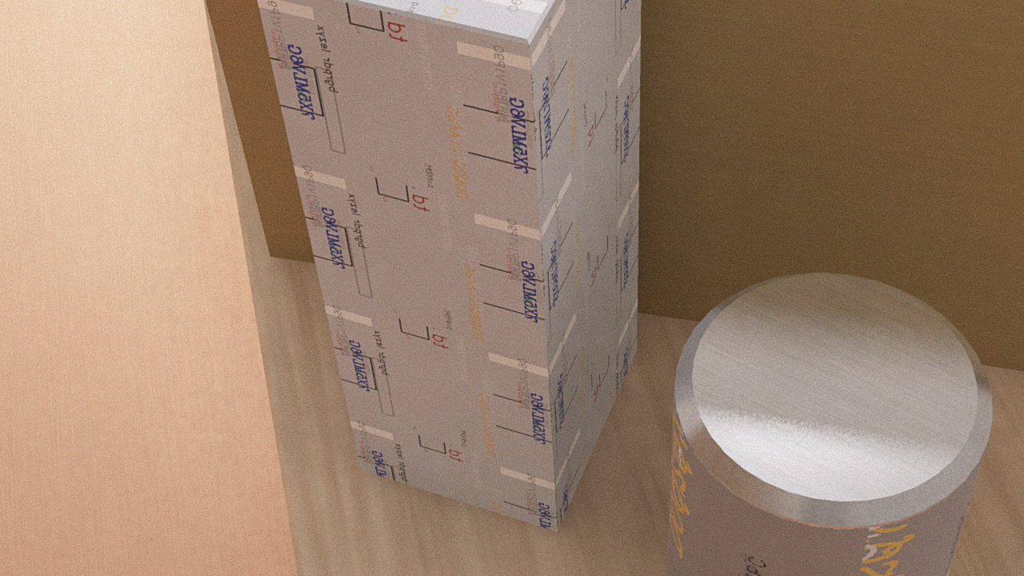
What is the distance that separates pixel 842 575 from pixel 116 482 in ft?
3.069

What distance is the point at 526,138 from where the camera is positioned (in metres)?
0.360

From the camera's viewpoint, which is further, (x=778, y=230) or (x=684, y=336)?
(x=684, y=336)

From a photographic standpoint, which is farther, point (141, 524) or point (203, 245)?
point (203, 245)

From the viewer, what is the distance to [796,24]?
0.430 m

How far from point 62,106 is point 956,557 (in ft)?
3.901

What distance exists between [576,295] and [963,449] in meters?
0.112

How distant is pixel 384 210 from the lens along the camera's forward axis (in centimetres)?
40.0

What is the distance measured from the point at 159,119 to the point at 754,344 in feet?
3.838

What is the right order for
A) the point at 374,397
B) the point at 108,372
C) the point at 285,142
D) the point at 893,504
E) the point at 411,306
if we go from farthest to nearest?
1. the point at 108,372
2. the point at 285,142
3. the point at 374,397
4. the point at 411,306
5. the point at 893,504

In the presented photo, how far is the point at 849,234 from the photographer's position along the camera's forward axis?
487 mm

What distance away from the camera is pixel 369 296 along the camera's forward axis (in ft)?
1.411

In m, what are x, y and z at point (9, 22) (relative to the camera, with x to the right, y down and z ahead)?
(-0.489, -0.259, 1.583)

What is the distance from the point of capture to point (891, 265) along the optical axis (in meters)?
0.492

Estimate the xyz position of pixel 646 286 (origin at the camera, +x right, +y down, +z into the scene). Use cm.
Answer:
(4.3, 0.0, 52.7)

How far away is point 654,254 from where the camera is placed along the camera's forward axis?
1.688 feet

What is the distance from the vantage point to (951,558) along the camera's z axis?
0.408 m
